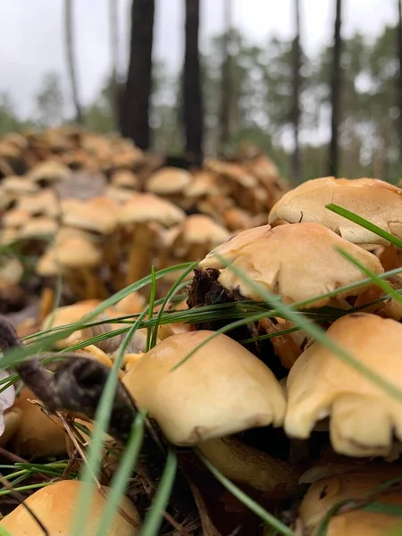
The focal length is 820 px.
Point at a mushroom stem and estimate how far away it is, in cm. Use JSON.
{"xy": [251, 466], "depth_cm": 21.5}
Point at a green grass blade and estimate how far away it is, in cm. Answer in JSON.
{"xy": [122, 475], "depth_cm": 16.5}
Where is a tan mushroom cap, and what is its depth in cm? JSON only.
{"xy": [290, 263], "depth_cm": 20.1}
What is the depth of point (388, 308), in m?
0.220
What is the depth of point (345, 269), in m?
0.198
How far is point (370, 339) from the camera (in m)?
0.187
